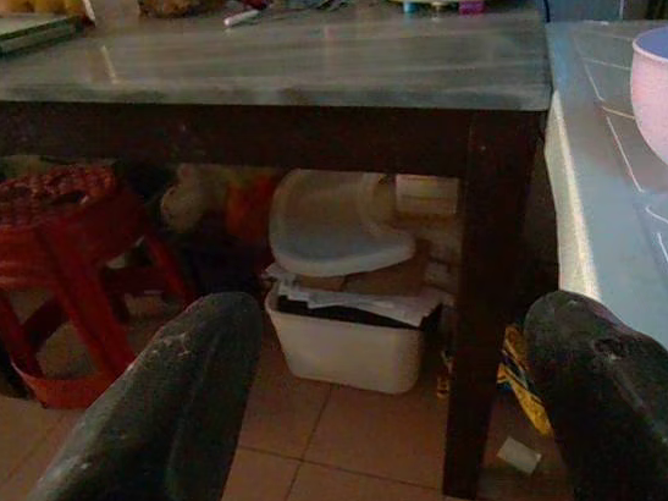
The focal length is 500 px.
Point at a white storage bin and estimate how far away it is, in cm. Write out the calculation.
Position in the image: (349, 353)
Edge pixels: (275, 328), (417, 371)
Size in pixels = √((417 - 275)² + (371 - 328)²) = 148 px
Real size ≈ 28.4 cm
Depth = focal length · real size / size in pixels = 500 · 28.4 / 148 = 95.9 cm
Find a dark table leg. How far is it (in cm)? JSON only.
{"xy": [501, 142], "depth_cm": 43.3}
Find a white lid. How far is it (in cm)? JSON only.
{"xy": [325, 231], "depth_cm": 96.4}
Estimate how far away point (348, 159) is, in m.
0.49
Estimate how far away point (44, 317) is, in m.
1.01
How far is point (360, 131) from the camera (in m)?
0.46
